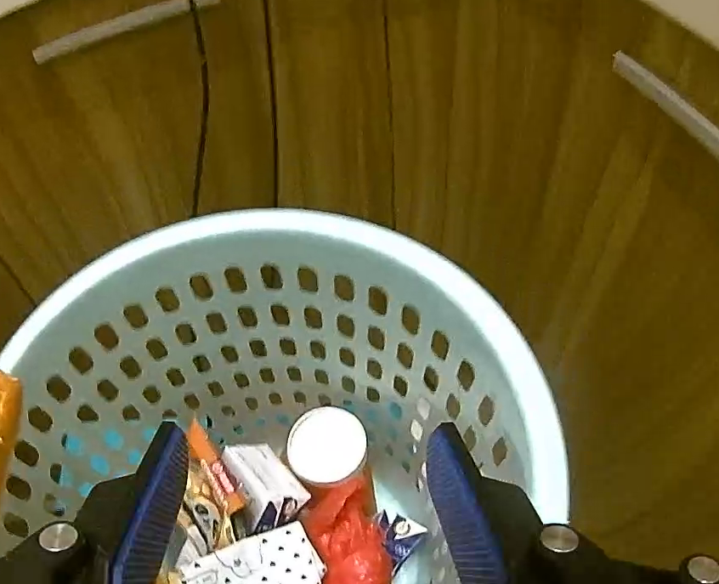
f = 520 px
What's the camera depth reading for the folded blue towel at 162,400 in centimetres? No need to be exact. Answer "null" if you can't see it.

null

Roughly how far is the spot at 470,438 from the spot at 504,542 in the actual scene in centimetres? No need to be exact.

18

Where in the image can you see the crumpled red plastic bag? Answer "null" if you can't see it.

346,565

